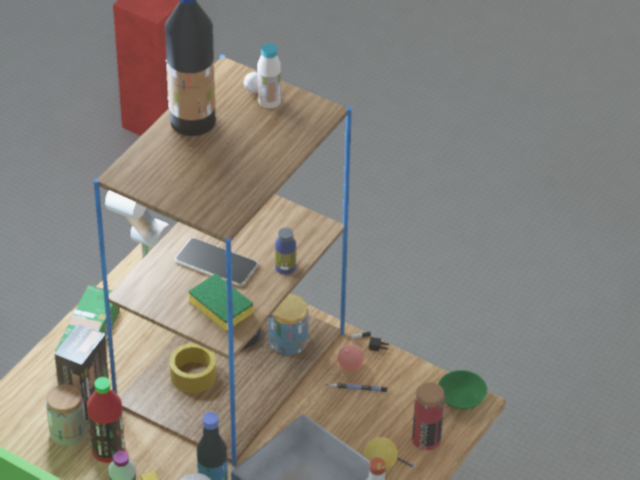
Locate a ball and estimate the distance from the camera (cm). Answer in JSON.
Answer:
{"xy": [381, 450], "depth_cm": 404.9}

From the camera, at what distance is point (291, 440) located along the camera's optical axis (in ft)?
13.503

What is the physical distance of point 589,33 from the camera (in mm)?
6445

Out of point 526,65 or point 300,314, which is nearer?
point 300,314

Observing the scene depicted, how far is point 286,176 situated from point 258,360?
64.1cm

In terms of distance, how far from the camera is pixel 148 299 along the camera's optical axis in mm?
3972

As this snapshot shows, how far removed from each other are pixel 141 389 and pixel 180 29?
0.892 m

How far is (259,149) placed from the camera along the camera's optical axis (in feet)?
12.531

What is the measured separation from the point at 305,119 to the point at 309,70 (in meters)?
2.432

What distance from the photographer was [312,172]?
19.568ft

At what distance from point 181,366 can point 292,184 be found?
1726 mm

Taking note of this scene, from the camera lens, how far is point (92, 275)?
565.1 centimetres

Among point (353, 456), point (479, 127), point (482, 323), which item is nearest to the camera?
point (353, 456)

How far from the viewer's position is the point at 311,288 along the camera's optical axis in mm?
5627

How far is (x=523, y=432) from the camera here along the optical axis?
17.279 feet

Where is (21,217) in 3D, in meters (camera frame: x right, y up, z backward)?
(-0.859, 0.065, -5.813)

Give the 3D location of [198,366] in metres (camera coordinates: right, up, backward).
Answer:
(-0.257, -0.267, -4.269)
